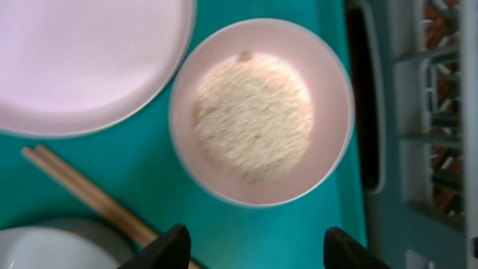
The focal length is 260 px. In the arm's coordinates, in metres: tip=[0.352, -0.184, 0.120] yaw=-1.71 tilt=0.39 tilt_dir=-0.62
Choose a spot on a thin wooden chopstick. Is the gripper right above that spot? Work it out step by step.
Thin wooden chopstick: at (42, 157)
Spot straight below the gripper: (231, 174)
Error right in the picture ≈ -0.136 m
Error up in the picture ≈ 0.012 m
Picture right, in the arm's axes = (cos(yaw), sin(yaw)) = (cos(-1.71), sin(-1.71)) = (-0.139, -0.990)
Picture up, in the arm's axes = (-sin(yaw), cos(yaw)) = (0.990, -0.139)
Move = error right × picture right + error up × picture up = -0.136 × (-0.139, -0.990) + 0.012 × (0.990, -0.139) = (0.031, 0.133) m
New position = tip + move = (0.352, -0.184) + (0.031, 0.133) = (0.383, -0.051) m
Distance to move = √(0.031² + 0.133²) = 0.137 m
Lined up (within 0.02 m)? 0.137 ≥ 0.02, so no
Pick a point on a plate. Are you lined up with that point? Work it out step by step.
Plate: at (92, 51)
Spot straight below the gripper: (231, 174)
Error right in the picture ≈ -0.098 m
Error up in the picture ≈ 0.088 m
Picture right, in the arm's axes = (cos(yaw), sin(yaw)) = (cos(-1.71), sin(-1.71)) = (-0.139, -0.990)
Picture up, in the arm's axes = (-sin(yaw), cos(yaw)) = (0.990, -0.139)
Move = error right × picture right + error up × picture up = -0.098 × (-0.139, -0.990) + 0.088 × (0.990, -0.139) = (0.101, 0.085) m
New position = tip + move = (0.352, -0.184) + (0.101, 0.085) = (0.453, -0.099) m
Distance to move = √(0.101² + 0.085²) = 0.132 m
Lined up (within 0.02 m)? 0.132 ≥ 0.02, so no
